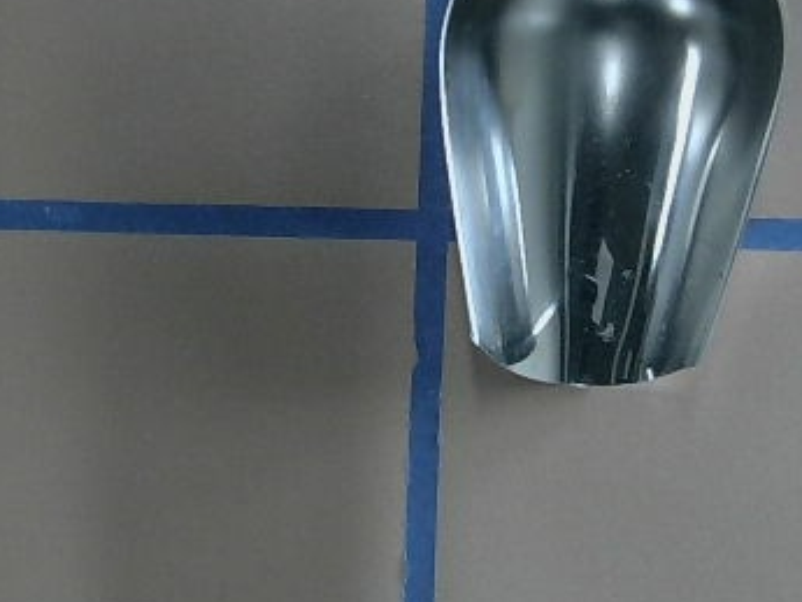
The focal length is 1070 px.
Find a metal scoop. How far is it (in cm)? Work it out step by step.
Pixel: (610, 166)
Endpoints: (442, 37), (782, 71)
Apparent size = sqrt((782 - 442)^2 + (71 - 37)^2) = 342 px
Actual size: about 9.6 cm
Depth = focal length * actual size / apparent size = 1070 * 9.6 / 342 = 30.0 cm
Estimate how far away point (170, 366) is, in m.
0.35
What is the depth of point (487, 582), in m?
0.34
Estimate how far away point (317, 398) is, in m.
0.35
